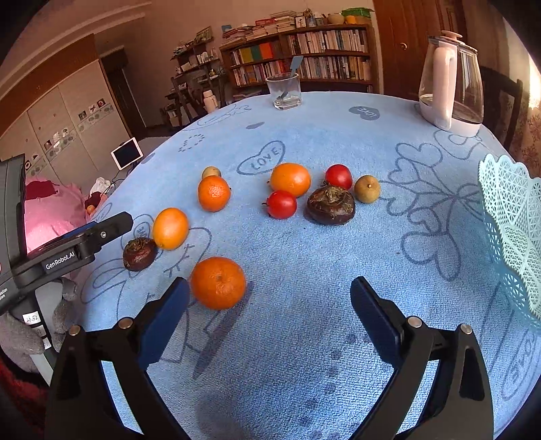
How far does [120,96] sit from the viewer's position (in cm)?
341.4

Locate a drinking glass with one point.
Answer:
(284, 92)

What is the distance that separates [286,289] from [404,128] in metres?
0.318

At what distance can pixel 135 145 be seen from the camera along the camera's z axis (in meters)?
1.225

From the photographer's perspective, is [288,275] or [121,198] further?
[121,198]

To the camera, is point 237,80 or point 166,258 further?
point 237,80

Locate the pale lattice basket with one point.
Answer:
[507,217]

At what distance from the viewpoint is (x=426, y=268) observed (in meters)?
0.126

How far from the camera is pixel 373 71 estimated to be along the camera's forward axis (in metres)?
1.222

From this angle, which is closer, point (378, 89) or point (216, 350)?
point (216, 350)

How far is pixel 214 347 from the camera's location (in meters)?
0.123

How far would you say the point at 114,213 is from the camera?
272mm

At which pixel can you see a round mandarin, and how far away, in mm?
(218, 283), 131 mm

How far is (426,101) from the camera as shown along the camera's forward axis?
26.8 cm

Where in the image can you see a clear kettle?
(451, 88)

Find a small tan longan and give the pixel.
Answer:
(211, 172)

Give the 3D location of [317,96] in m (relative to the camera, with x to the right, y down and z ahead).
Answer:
(0.122, -0.308, 0.435)

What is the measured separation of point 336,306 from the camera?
0.430 ft

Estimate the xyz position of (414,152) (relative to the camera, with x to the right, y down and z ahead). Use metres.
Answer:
(0.197, -0.093, 0.218)

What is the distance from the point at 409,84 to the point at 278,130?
181.1 centimetres

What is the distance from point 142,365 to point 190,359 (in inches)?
3.20

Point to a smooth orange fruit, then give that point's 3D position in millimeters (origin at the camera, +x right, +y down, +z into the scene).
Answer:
(290, 178), at (22, -41, 196)

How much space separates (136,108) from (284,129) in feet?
18.298
